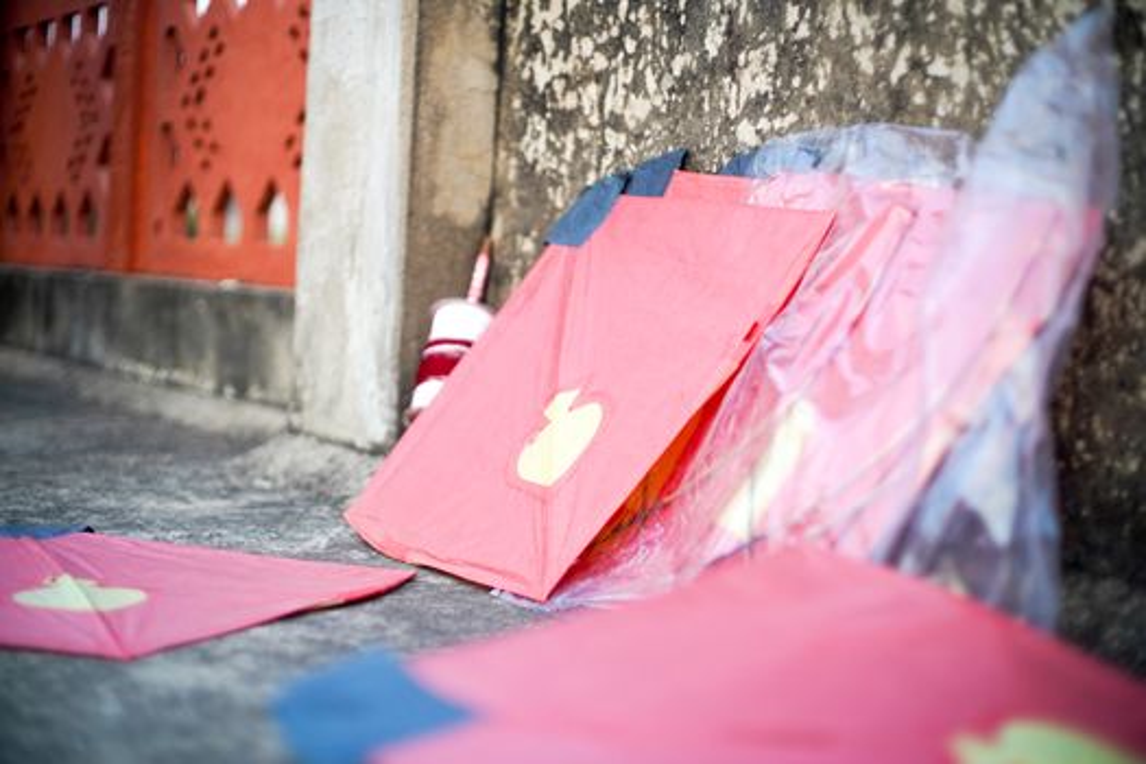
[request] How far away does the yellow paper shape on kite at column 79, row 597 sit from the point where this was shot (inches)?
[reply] 57.5
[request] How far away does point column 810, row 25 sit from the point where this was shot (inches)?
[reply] 66.4
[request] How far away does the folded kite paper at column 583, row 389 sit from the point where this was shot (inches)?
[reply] 66.1
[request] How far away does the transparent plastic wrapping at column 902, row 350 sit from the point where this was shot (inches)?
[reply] 55.6
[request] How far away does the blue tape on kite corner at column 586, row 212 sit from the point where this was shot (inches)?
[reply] 73.4
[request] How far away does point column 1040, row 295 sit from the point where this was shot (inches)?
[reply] 51.5
